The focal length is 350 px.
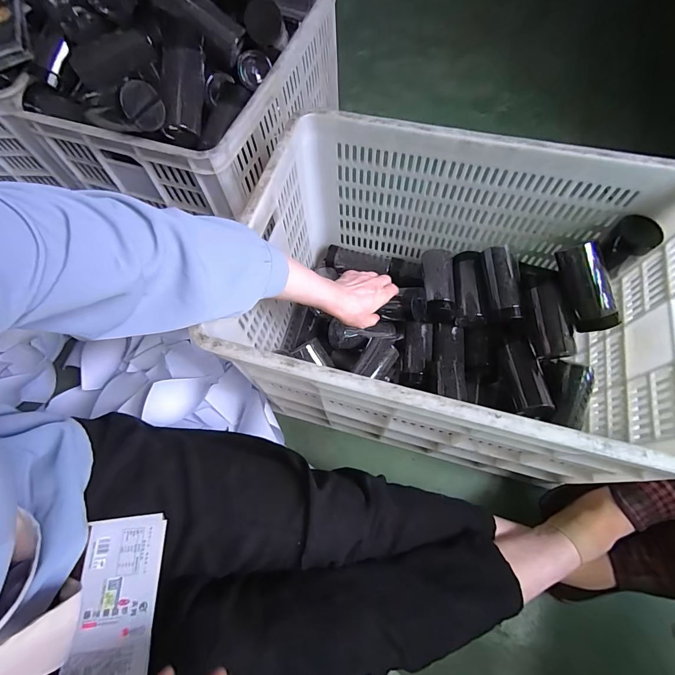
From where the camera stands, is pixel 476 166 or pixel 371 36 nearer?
pixel 476 166

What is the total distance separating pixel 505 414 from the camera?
1.151 ft

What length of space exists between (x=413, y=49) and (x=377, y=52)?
0.391 feet

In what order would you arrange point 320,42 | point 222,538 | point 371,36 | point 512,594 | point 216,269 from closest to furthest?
point 216,269 < point 222,538 < point 512,594 < point 320,42 < point 371,36

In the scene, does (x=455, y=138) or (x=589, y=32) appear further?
(x=589, y=32)

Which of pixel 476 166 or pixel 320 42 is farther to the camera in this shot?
pixel 320 42

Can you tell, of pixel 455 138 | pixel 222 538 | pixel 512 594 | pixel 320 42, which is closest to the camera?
pixel 222 538

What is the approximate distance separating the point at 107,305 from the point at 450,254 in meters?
0.628

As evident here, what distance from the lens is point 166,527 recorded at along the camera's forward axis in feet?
1.250

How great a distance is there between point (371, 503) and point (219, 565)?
0.580 ft

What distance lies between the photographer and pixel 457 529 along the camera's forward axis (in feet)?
1.513

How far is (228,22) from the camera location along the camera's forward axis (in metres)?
0.566

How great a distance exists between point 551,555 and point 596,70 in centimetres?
164.8

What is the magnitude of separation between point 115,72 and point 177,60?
0.103m

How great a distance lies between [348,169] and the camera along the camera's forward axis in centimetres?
62.1

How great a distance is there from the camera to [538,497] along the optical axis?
0.610m

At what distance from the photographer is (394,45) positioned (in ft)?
3.793

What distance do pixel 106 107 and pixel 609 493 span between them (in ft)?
3.112

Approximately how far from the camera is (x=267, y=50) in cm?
60.7

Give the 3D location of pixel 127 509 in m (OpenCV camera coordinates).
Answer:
(-0.232, 0.191, 0.387)

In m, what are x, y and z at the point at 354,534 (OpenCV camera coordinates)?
(0.019, 0.223, 0.396)

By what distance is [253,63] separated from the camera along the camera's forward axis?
621 mm

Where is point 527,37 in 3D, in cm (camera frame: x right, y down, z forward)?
(70.4, -111.0, 129.5)
